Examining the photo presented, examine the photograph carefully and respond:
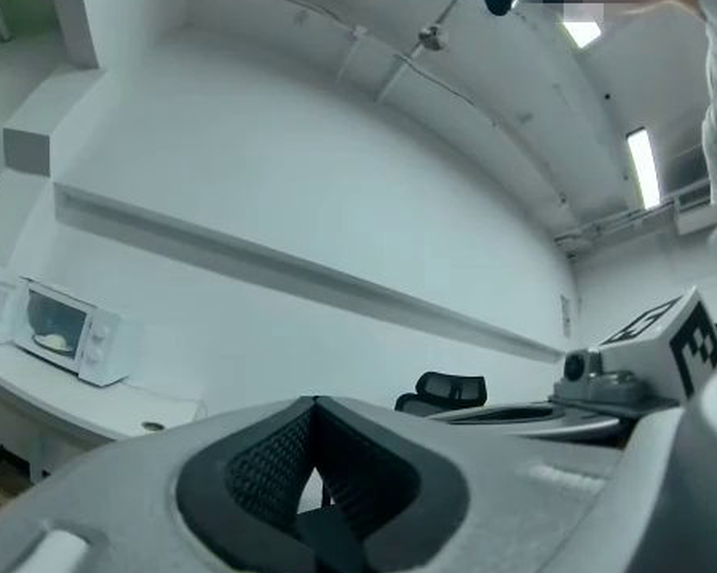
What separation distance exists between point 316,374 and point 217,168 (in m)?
1.191

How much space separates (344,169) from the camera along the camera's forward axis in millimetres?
1398

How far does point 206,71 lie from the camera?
1.040 m

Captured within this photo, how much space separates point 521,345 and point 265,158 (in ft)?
9.132

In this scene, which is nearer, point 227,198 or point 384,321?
point 227,198

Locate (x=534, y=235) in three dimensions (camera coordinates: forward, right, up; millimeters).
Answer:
(2821, 2295, 637)

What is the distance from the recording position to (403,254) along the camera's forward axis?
4.900 feet

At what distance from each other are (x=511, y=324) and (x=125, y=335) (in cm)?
262.9

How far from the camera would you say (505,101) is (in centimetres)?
180.8

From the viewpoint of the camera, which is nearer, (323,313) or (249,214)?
(249,214)

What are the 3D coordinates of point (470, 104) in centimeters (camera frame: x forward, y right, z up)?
(170.0, 100.2, 152.0)

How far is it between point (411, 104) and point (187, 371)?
2568 millimetres

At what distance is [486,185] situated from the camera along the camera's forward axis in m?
2.364

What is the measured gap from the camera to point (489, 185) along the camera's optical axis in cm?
241.3

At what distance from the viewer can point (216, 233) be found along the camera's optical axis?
98.2cm

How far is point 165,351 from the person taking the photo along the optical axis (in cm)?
86.4

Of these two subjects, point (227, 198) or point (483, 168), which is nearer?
point (227, 198)

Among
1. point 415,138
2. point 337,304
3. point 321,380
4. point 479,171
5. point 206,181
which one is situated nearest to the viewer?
point 206,181

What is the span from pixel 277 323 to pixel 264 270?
0.285m

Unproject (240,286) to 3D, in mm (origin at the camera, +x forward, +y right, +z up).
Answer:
(1105, -587, -2)

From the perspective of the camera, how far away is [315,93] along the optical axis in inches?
56.68

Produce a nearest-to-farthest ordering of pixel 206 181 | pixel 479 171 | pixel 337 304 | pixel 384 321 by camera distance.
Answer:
pixel 206 181 < pixel 337 304 < pixel 384 321 < pixel 479 171

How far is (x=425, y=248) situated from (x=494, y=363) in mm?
1262
